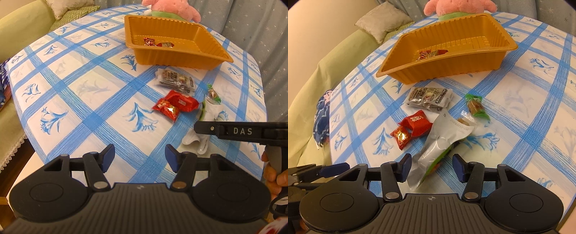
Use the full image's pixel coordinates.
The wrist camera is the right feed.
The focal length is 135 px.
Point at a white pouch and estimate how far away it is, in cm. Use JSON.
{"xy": [441, 142], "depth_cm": 16.4}
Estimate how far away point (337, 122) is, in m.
0.345
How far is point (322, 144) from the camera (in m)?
0.855
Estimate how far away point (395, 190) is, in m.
0.062
